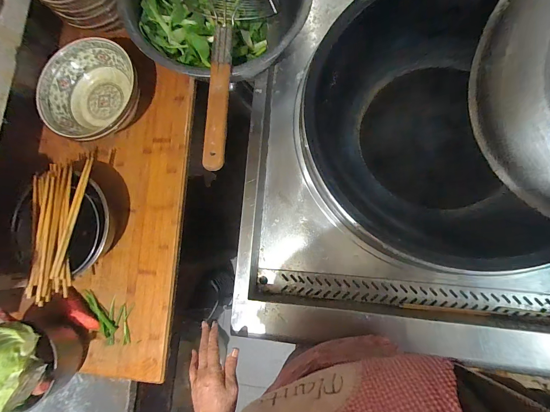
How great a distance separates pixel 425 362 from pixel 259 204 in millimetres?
455

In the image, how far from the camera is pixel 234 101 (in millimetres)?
1078

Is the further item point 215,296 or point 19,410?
point 215,296

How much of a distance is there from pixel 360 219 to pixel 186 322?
2.419 feet

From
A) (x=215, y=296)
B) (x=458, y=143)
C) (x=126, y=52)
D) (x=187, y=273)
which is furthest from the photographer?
(x=215, y=296)

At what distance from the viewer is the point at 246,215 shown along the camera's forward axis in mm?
591

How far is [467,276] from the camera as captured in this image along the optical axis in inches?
22.36

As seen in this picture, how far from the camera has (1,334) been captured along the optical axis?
453 millimetres

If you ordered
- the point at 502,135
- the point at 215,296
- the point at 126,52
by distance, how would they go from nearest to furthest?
the point at 502,135
the point at 126,52
the point at 215,296

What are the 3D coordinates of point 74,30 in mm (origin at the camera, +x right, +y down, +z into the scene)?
(-521, -458, 696)

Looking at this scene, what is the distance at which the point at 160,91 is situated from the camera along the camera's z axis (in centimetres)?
63.0

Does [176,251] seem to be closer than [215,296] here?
Yes

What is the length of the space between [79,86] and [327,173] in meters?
0.613

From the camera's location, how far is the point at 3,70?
588 mm

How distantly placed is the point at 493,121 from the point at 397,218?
9.37 inches

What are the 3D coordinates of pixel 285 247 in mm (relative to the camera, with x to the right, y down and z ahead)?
(25, 97, 627)

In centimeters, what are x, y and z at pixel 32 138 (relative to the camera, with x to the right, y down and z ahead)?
(-58.7, -16.5, 64.7)

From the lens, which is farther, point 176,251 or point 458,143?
point 458,143

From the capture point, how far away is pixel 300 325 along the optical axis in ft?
1.917

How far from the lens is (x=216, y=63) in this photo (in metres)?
0.489

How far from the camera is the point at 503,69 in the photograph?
451 mm

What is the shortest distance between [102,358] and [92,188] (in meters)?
0.368

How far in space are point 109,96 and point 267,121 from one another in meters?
0.378
